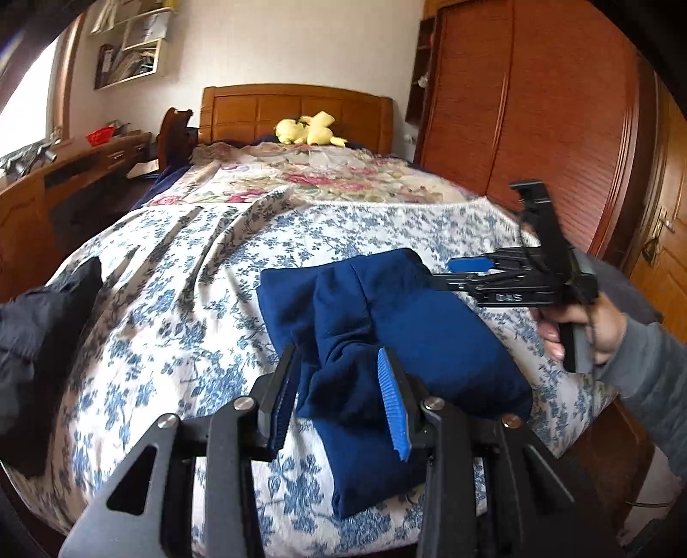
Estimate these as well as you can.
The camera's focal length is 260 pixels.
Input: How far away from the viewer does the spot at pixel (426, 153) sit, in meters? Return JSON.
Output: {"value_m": 1.639}
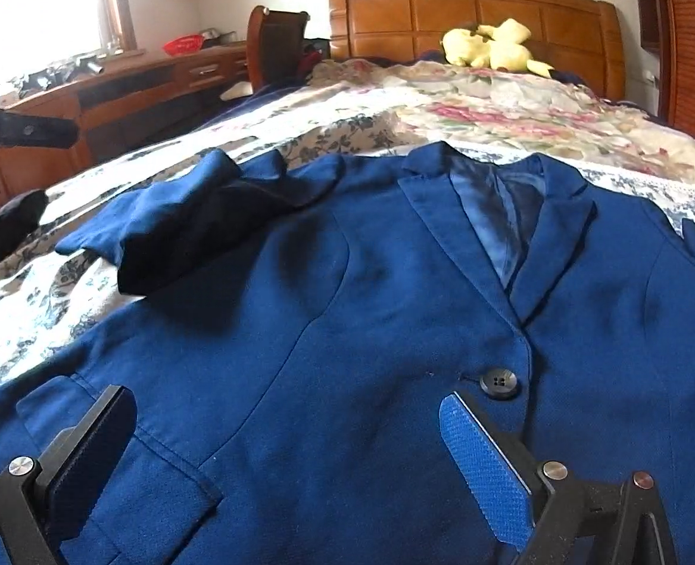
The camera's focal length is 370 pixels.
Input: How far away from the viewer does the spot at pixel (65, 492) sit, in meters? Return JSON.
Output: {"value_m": 0.053}
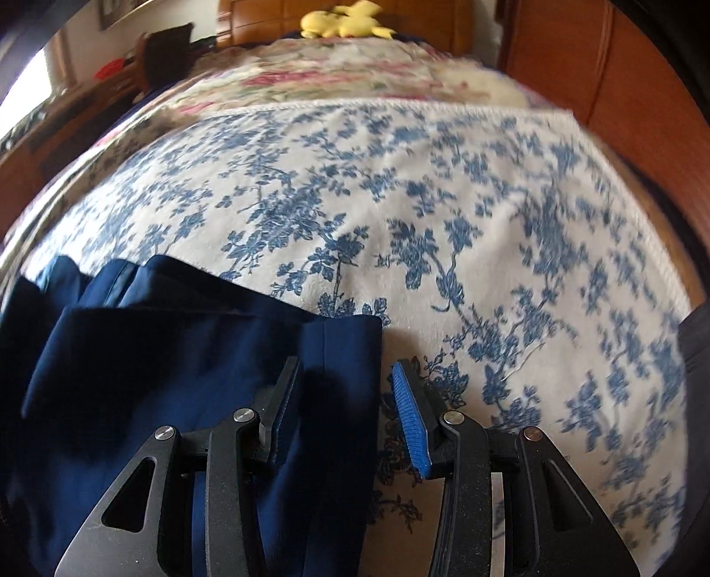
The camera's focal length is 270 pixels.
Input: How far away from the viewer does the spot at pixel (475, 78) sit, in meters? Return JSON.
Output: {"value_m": 0.477}
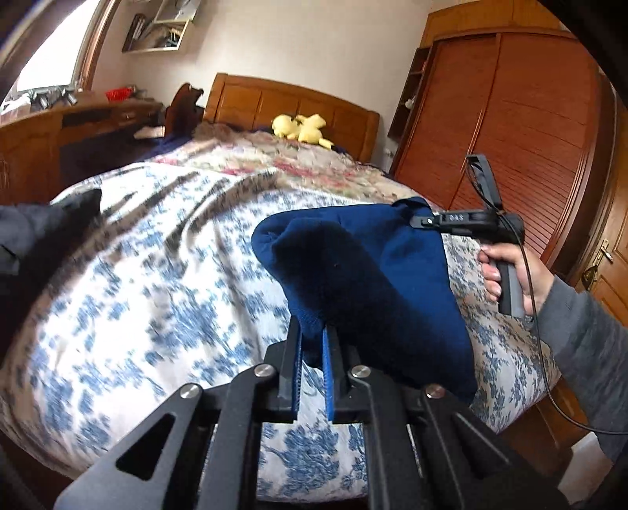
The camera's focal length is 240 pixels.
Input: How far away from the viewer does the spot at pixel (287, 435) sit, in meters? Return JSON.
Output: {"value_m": 0.147}
